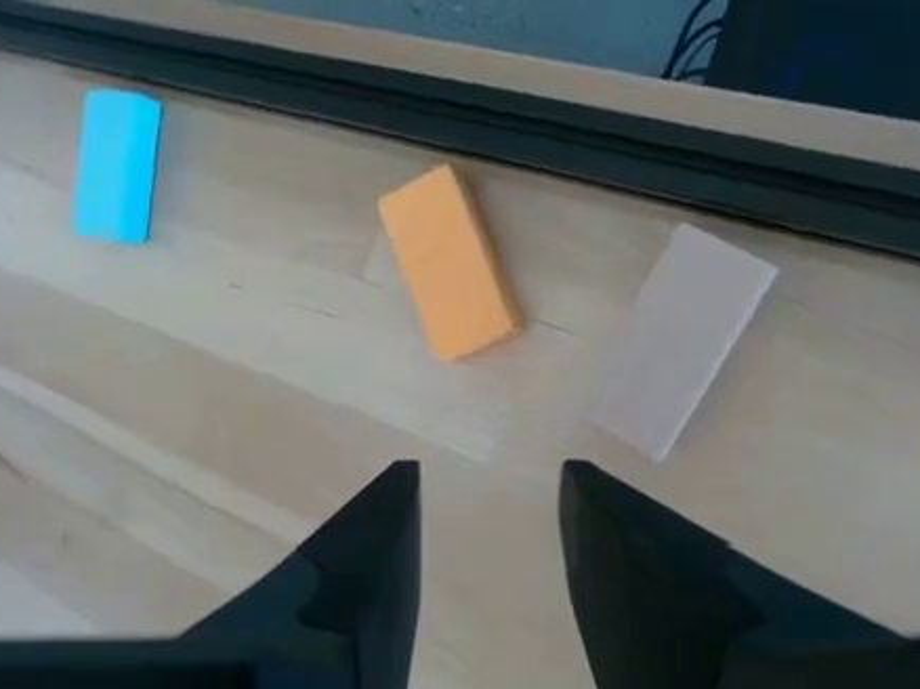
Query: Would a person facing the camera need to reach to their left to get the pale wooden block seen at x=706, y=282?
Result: yes
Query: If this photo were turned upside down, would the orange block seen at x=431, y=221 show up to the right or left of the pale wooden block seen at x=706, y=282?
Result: right
